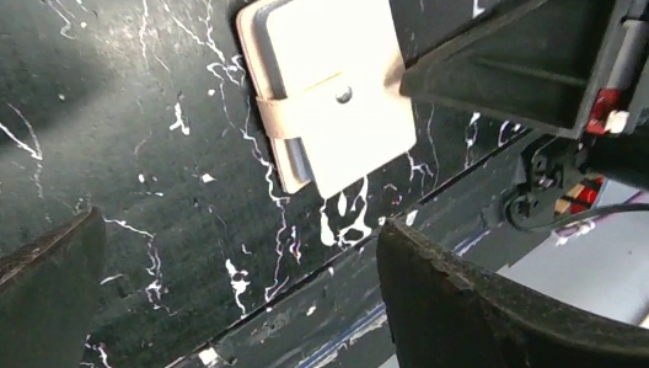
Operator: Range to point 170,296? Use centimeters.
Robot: 27.0cm
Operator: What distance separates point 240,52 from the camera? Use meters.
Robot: 0.243m
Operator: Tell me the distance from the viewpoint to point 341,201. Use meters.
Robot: 0.328m
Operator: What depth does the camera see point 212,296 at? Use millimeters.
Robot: 288mm
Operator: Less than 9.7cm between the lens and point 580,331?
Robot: yes
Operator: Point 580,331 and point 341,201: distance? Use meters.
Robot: 0.256m
